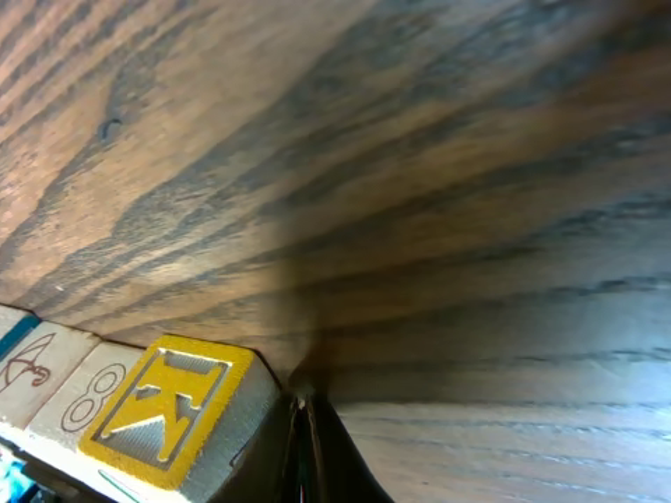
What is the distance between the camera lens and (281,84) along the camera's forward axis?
0.157 ft

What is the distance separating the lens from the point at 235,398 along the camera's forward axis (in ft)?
0.280

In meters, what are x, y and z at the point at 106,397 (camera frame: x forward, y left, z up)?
(0.106, 0.056, -0.035)

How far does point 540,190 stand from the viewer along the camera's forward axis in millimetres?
46

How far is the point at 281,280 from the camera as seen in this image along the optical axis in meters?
0.072

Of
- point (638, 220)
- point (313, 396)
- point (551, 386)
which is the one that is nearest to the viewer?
point (638, 220)

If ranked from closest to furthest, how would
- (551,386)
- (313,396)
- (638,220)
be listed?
(638,220), (551,386), (313,396)

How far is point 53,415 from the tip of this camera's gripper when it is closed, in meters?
0.063

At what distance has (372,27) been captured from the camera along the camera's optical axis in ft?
0.133

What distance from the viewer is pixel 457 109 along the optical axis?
0.043 m

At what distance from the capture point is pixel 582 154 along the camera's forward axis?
0.042 m

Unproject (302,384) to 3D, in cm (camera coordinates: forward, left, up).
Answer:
(9.4, 0.7, -2.8)

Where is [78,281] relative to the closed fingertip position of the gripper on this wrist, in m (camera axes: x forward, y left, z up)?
(0.009, 0.054, 0.027)

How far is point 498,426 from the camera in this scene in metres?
0.077

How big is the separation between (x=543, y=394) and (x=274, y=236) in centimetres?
4.5

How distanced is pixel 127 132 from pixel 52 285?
2.83 inches

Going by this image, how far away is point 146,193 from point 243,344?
38mm

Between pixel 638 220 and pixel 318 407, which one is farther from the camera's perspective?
pixel 318 407

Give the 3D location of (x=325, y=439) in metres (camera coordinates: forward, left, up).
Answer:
(0.070, 0.002, -0.029)

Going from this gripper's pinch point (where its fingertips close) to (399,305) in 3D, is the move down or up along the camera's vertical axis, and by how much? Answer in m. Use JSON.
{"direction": "up", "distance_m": 0.027}

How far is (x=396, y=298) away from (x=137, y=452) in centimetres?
5.7

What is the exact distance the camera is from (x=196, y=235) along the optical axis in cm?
7.2

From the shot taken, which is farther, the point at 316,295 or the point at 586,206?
the point at 316,295

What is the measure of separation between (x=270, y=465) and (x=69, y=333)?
97mm

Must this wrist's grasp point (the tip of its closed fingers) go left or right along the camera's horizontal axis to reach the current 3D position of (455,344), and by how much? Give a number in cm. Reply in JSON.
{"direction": "right", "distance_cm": 2.5}

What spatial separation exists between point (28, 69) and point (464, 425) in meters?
0.089

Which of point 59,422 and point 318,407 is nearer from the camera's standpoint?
point 318,407
